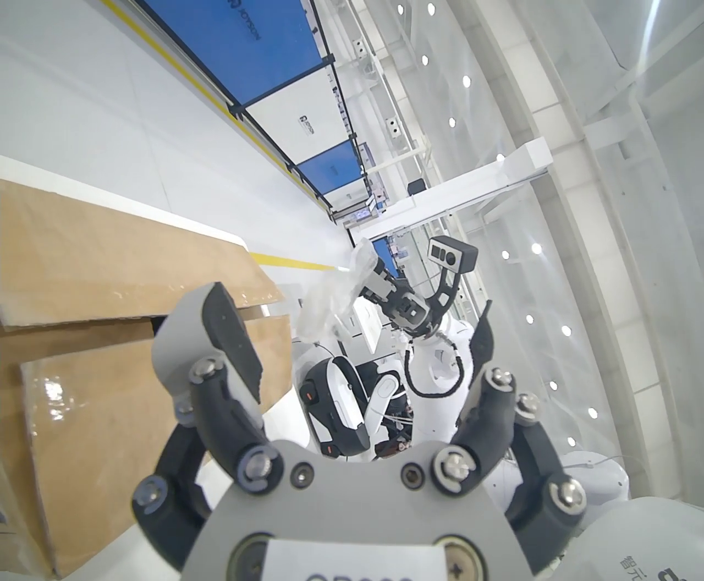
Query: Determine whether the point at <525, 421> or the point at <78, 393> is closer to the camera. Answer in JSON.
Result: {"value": "point at <525, 421>"}
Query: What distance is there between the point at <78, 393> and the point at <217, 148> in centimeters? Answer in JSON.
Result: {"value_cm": 241}
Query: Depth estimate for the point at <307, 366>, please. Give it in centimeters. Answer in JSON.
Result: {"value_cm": 220}
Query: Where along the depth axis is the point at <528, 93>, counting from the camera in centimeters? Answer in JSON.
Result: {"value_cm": 436}
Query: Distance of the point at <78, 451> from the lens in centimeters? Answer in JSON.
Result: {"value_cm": 13}
